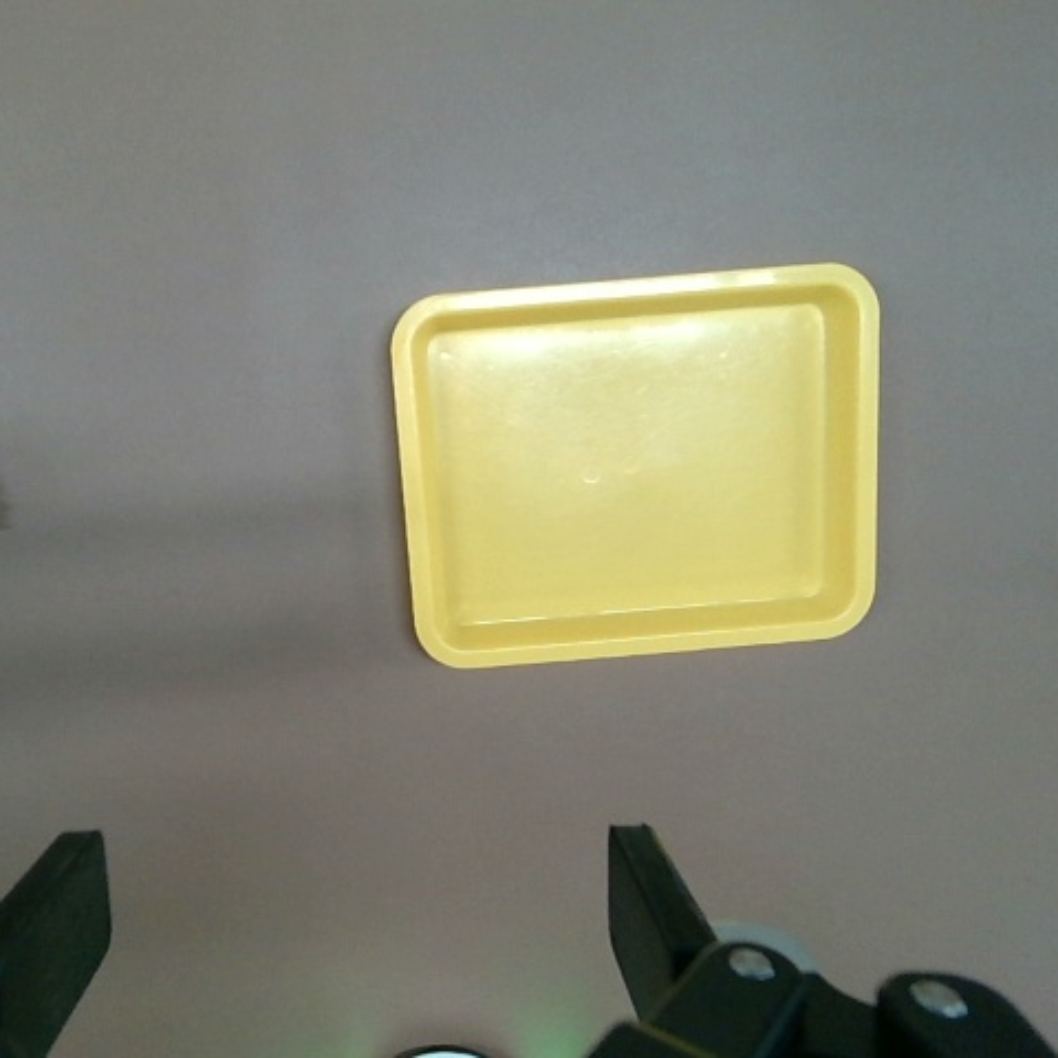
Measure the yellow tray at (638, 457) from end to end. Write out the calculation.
Real size ~ 33.2 cm
Opposite edges: (404, 485), (877, 447)
Size in pixels = sqrt((877 - 404)**2 + (485 - 447)**2) = 475 px
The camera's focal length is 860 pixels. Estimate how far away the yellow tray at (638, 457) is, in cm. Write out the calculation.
Depth = focal length * real size / size in pixels = 860 * 33.2 / 475 = 60.1 cm
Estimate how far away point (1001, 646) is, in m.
0.643
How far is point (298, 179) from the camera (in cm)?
57.8
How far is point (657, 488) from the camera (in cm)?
61.8
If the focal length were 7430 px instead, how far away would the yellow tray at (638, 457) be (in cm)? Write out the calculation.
Depth = focal length * real size / size in pixels = 7430 * 33.2 / 475 = 519.3 cm
